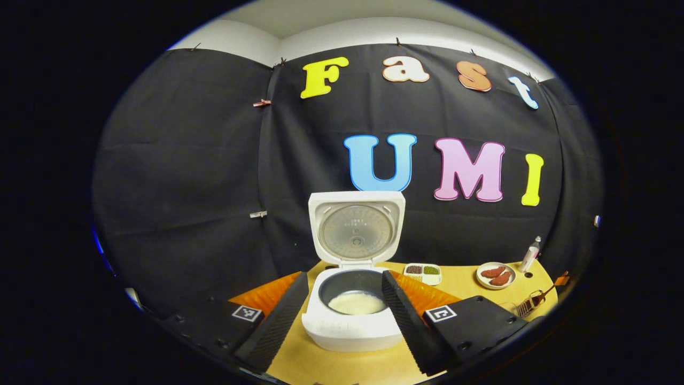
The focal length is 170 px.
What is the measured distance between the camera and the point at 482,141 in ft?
1.729

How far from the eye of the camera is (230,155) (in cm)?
68.2

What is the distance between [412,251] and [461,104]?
2.684ft

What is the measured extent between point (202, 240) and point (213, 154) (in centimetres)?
44.7

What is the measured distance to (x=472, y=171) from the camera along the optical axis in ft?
1.887

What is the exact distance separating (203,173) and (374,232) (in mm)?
746

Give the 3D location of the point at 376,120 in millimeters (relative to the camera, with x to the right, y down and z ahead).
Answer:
(147, -390, 698)

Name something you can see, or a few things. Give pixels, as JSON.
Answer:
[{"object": "white rice cooker", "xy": [353, 332]}, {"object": "holder", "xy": [526, 306]}]

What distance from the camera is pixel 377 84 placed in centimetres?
66.0

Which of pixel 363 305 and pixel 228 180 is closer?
pixel 363 305

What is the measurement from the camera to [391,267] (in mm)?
668

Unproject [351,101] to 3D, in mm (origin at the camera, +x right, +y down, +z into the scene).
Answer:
(38, -526, 721)

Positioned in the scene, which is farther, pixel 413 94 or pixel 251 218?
pixel 251 218

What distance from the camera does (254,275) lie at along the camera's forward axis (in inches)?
30.87

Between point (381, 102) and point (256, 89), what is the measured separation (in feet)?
2.455

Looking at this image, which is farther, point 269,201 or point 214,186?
point 269,201

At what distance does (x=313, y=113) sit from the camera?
2.600 feet

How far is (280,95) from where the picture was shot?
809mm
